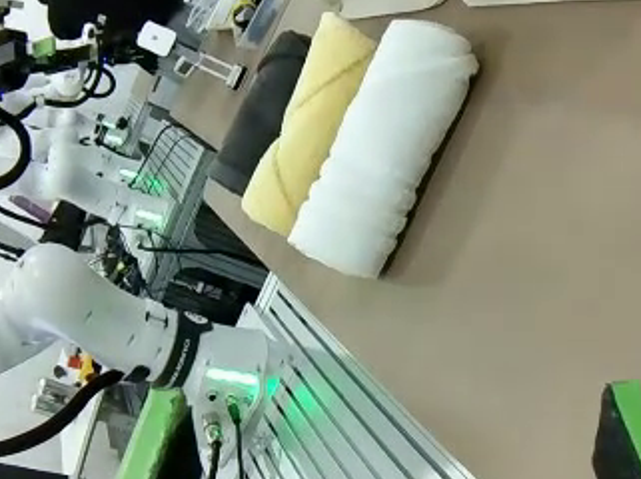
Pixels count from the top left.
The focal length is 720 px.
### I want to know how far point (500,62) is from the camera. [cm] Just the number.
54.6

### Estimate, in the real 3D scene, the distance from point (28,306) to point (486,350). [cm] Just the number.
66.4

### distance from camera to point (284,22)? [cm] Just the number.
116.0

### Along the optical axis, what's the offset from point (28,306) to point (224,440)? [cm] Just the number.
16.4

### Say which is more distant from the camera: point (486,350) or point (364,352).
point (364,352)

### Tell me the distance from the viewpoint to point (602,176). [cm] Just the number.
40.6

### For the log: distance between point (224,440) and point (602,176)? [cm] Just the number.
80.1

### What's the spatial distance between point (500,62) and point (364,352)? [cm] Just the number.
25.4

